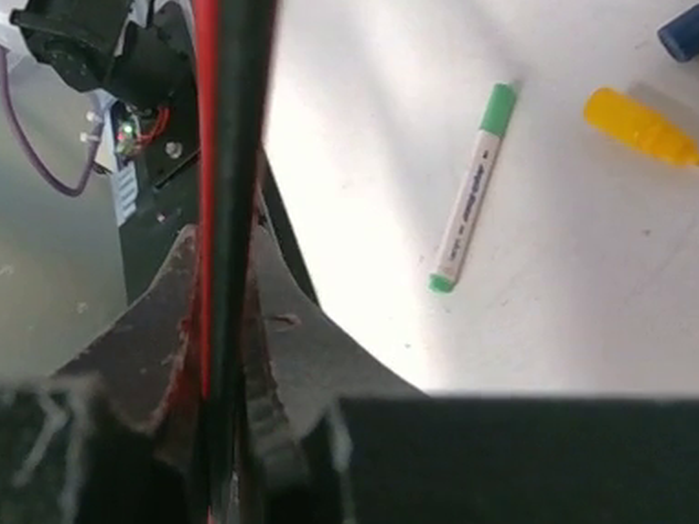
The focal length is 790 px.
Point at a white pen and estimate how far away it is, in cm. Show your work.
Pixel: (504, 98)
Edge pixels: (439, 291), (507, 84)
Apparent span = √((507 - 439)² + (291 - 84)²) = 218 px
Actual span ≈ 12.2 cm
Distance = focal length · actual span / apparent span = 790 · 12.2 / 218 = 44.2 cm
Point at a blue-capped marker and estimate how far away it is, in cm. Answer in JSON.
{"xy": [687, 37], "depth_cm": 37.1}
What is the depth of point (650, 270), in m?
0.353
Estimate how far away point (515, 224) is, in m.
0.410
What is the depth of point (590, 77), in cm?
41.7
